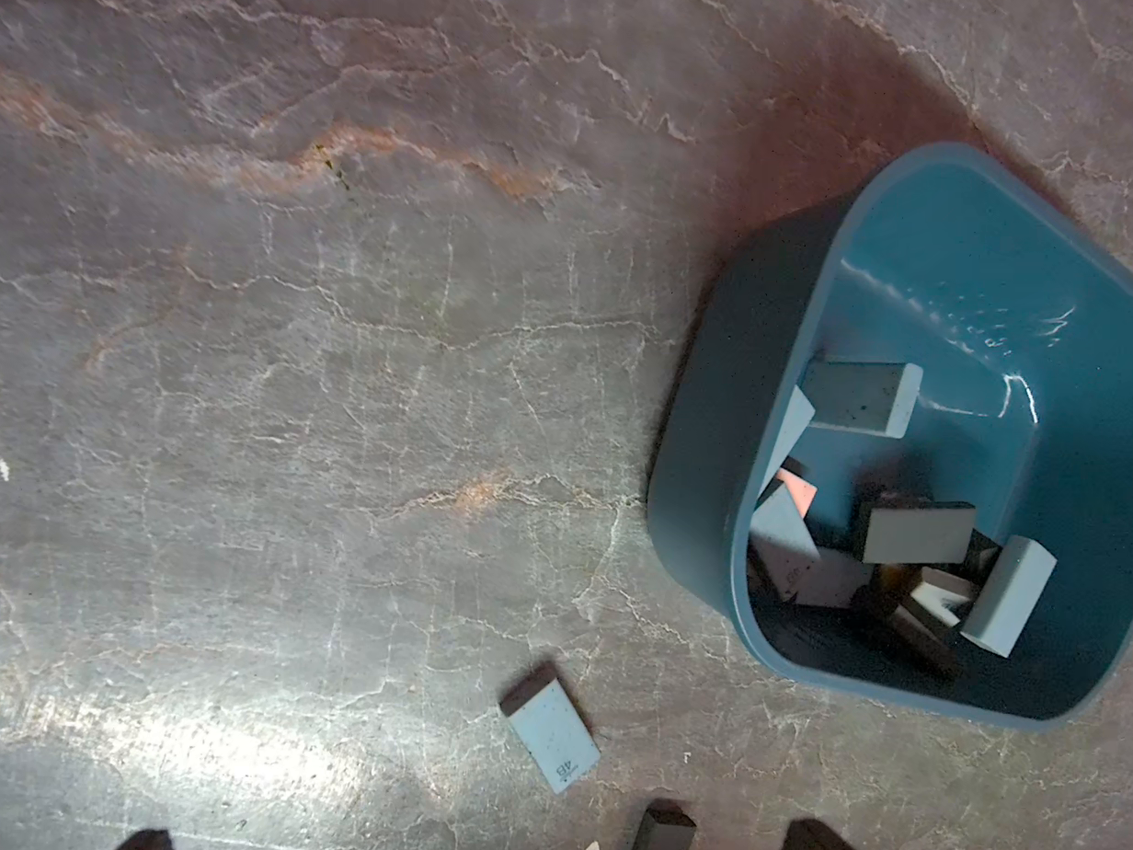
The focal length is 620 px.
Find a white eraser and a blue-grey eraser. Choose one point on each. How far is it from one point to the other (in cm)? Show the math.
White eraser: at (1002, 610), depth ≈ 25.9 cm
Blue-grey eraser: at (543, 717), depth ≈ 24.5 cm
Difference in the image plane ≈ 19.8 cm
Depth difference = 25.9 - 24.5 = 1.4 cm
Distance = √(difference in the image plane² + depth difference²) = √(19.8² + 1.4²) = 19.8 cm
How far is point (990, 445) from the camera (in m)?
0.32
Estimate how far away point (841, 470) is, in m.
0.28
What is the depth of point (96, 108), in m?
0.17
